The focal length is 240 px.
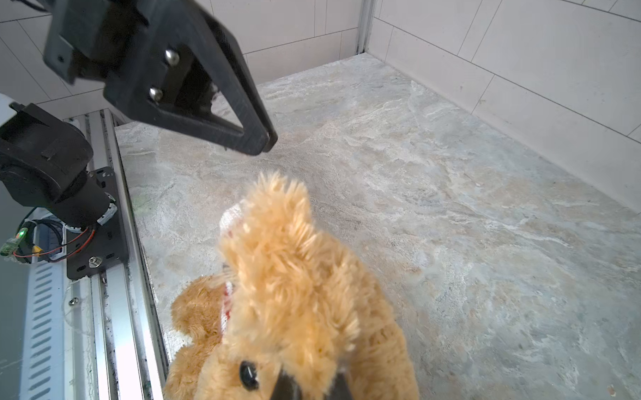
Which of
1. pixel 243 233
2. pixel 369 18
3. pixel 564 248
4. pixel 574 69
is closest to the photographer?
pixel 243 233

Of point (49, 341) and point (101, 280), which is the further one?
point (101, 280)

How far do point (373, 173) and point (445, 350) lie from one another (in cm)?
27.6

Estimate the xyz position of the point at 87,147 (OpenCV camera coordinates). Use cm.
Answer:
(-30.1, -6.4, 29.3)

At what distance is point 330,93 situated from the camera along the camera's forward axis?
0.621 m

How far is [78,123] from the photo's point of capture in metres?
0.492

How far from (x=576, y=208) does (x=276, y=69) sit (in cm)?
72.4

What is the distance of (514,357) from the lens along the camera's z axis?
0.919 feet

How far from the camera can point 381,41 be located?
759mm

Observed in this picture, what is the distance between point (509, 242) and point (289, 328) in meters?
0.429

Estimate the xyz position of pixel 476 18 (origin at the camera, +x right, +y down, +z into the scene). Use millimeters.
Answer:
(324, -356, 556)

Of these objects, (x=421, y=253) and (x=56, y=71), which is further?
(x=421, y=253)

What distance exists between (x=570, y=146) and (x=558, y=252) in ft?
0.784

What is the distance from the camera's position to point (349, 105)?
58.9 cm

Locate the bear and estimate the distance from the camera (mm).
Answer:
(290,283), 71 mm

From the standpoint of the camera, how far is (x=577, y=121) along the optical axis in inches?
18.82

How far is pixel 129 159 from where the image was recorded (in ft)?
1.446

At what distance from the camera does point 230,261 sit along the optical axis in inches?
2.96
